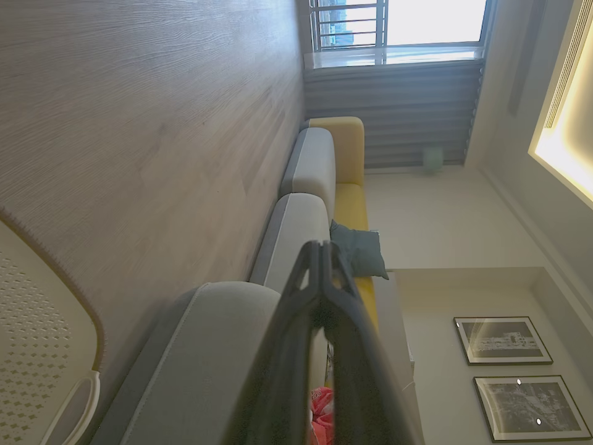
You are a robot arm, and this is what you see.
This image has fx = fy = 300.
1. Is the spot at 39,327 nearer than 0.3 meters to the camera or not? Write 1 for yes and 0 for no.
0
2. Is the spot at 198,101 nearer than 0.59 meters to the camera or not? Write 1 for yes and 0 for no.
0
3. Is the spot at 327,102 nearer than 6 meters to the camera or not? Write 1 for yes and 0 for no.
1
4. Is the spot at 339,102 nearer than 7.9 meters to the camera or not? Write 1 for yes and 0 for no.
1
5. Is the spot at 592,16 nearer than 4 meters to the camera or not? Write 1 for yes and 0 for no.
1
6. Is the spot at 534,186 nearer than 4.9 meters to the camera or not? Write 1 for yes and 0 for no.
1
